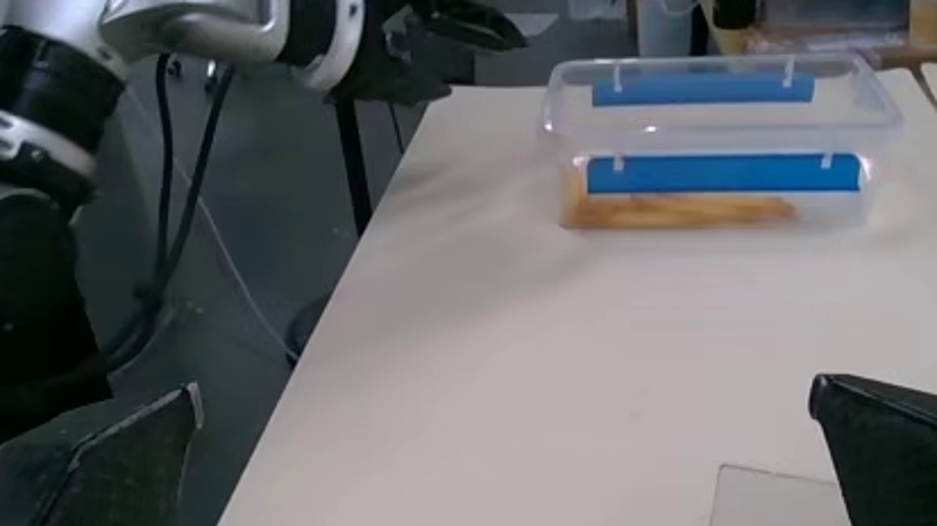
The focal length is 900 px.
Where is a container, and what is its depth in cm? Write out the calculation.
Location: (699, 162)
Opposite edges: (541, 140), (892, 140)
Size in the image = 892 − 541 = 351 px
Actual size ≈ 18.7 cm
Distance from the camera = focal length × actual size ÷ size in the image = 900 × 18.7 ÷ 351 = 47.9 cm
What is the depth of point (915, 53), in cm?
106.1
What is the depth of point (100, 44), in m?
0.39
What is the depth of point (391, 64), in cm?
48.9
